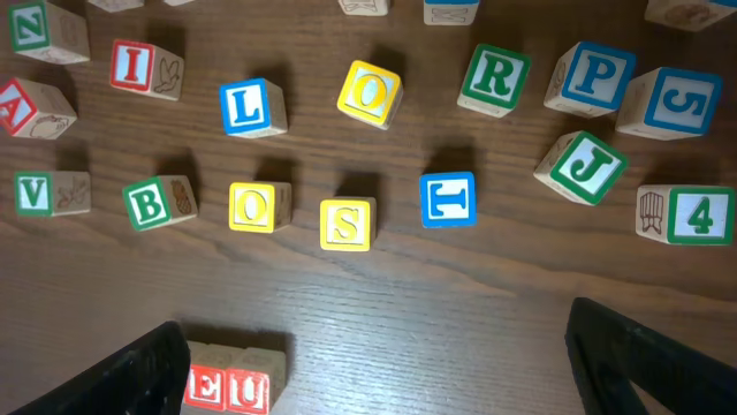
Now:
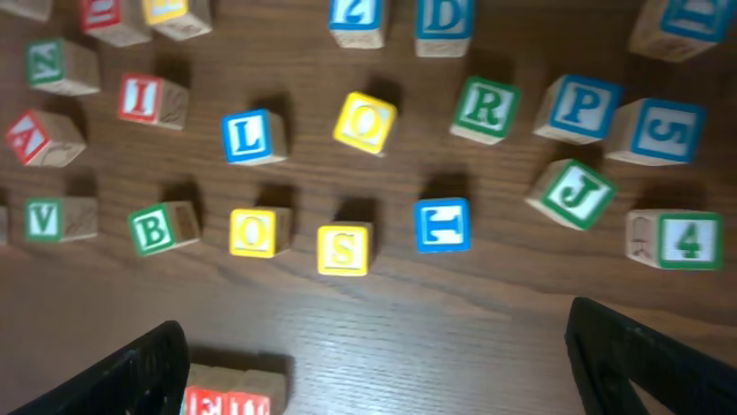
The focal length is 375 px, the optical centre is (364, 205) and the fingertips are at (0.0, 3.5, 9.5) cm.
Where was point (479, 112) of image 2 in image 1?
[489, 82]
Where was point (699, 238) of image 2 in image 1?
[712, 212]
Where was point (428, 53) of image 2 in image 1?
[436, 20]
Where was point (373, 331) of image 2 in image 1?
[375, 308]
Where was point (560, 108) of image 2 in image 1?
[573, 78]
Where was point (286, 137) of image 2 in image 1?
[285, 109]
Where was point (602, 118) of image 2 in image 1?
[617, 88]
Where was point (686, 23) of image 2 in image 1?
out of view
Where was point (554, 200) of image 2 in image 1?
[564, 173]
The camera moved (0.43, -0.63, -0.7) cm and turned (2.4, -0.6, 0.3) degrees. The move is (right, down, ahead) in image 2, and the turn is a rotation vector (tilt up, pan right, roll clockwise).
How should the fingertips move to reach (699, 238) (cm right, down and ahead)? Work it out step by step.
In image 1: (712, 212)
Lens distortion: small
With the camera's turn undone = (712, 212) rotated by (-2.4, 0.6, -0.3) degrees = (720, 226)
Parallax in x = 720 - 699 = 21 px
Pixels from centre = 720 - 364 = 356 px
Depth = (focal length * move right - pixels from centre * move ahead) / parallax = (375 * 0.43 - 356 * (-0.7)) / 21 = (161.25 - (-249.2)) / 21 = 410.45 / 21 = 19.5 cm
Right of the camera ≈ 17.7 cm
Down from the camera ≈ 1.7 cm
Offset = (right, down, depth) - fingertips = (17.7, 1.7, 19.5) - (0.0, 3.5, 9.5) = (17.7, -1.8, 10.0) cm
Between the fingers? no
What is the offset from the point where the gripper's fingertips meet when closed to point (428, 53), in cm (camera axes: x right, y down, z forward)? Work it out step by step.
In image 1: (436, 20)
Lens distortion: small
With the camera's turn undone = (436, 20) rotated by (-2.4, 0.6, -0.3) degrees = (438, 38)
Parallax in y = 38 - 53 = -15 px
Pixels from centre = 38 - 205 = -167 px
Depth = (focal length * move down - pixels from centre * move ahead) / parallax = (375 * (-0.63) - (-167) * (-0.7)) / (-15) = (-236.25 - 116.9) / (-15) = -353.15 / (-15) = 23.5 cm
Right of the camera = (x - centre x) * depth / focal length = (428 - 364) * 23.5 / 375 = 4.0 cm
Down from the camera = (y - centre y) * depth / focal length = (53 - 205) * 23.5 / 375 = -9.5 cm
Offset = (right, down, depth) - fingertips = (4.0, -9.5, 23.5) - (0.0, 3.5, 9.5) = (4.0, -13.0, 14.0) cm
Between the fingers? no
